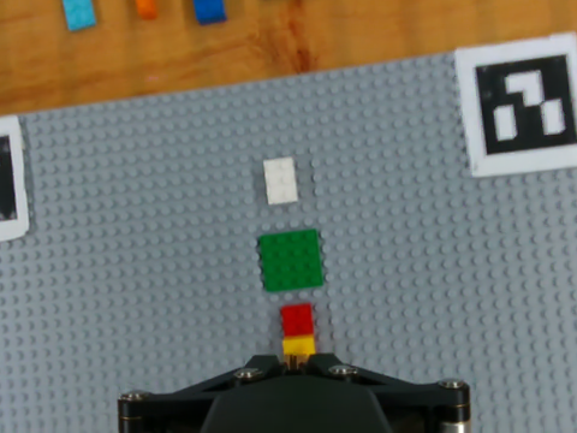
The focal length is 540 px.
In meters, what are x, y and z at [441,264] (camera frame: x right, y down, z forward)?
(0.083, 0.026, 0.291)

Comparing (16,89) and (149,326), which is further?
(16,89)

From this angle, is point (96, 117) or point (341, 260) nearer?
point (341, 260)

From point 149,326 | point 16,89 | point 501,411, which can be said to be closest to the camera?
point 501,411

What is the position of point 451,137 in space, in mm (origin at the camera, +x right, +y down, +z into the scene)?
(89, -43, 295)

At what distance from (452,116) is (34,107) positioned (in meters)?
0.239

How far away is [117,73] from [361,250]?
0.568 ft

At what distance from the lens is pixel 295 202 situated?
0.985 ft

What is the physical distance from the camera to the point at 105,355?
306 millimetres

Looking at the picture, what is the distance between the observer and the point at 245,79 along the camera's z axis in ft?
1.018

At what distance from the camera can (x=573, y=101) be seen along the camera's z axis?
0.288 m

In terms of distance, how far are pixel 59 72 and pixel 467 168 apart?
23.9cm

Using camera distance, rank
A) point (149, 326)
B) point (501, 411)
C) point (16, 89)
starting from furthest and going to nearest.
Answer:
point (16, 89)
point (149, 326)
point (501, 411)

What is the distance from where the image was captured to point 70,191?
0.314 metres

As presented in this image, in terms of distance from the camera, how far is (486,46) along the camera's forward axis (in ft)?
0.971

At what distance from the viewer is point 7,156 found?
318 mm

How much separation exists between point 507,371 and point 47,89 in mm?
302

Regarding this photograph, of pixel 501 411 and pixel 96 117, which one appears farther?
pixel 96 117

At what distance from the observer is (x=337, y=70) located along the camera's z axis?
30.4 centimetres

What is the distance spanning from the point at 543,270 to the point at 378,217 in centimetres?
9.1

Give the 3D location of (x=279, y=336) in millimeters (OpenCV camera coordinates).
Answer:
(-5, 66, 297)

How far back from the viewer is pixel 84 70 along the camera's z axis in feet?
1.051

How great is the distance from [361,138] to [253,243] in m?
0.083
